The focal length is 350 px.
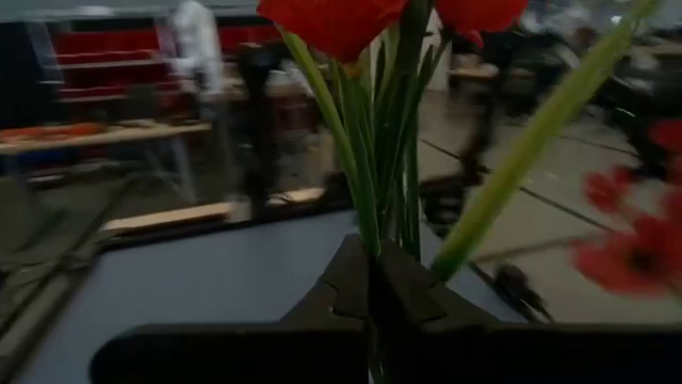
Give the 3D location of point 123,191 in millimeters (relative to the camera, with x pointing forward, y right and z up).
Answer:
(3870, -2491, 45)

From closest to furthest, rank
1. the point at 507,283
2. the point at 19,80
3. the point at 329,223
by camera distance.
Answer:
the point at 507,283
the point at 329,223
the point at 19,80

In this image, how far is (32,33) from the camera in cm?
371.2

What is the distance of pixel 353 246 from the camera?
9.7cm

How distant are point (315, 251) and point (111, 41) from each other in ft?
15.219

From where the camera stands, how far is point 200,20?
2.682 meters

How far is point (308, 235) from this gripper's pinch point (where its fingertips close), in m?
0.716

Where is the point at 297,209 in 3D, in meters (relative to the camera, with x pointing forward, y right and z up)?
(0.908, -0.120, -0.037)

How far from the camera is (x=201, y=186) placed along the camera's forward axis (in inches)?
147.24

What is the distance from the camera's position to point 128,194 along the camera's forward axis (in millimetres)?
3745

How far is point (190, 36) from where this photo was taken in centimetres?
271.3

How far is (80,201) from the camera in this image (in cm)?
367.6

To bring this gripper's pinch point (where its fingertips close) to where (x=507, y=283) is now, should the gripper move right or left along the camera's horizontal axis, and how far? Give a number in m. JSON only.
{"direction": "right", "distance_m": 0.256}

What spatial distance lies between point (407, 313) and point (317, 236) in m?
0.749

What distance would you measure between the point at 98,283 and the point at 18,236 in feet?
10.708

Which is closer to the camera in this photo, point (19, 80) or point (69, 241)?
point (69, 241)

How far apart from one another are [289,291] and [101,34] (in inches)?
187.35

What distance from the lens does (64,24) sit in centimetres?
381.8

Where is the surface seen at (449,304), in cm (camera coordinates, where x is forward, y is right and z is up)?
(6.4, 2.0, -2.0)

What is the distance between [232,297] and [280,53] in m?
0.466

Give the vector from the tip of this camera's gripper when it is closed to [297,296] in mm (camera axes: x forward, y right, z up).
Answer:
(500, -91, -158)

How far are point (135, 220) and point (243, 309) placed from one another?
0.540 metres

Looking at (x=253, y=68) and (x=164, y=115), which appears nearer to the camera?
(x=253, y=68)

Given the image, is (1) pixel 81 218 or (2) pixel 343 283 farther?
(1) pixel 81 218

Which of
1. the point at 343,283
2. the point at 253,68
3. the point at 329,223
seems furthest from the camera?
the point at 329,223

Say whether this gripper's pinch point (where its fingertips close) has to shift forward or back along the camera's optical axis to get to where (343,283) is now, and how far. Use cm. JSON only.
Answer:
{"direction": "back", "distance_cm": 3.5}

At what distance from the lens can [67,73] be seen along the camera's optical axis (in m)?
3.918
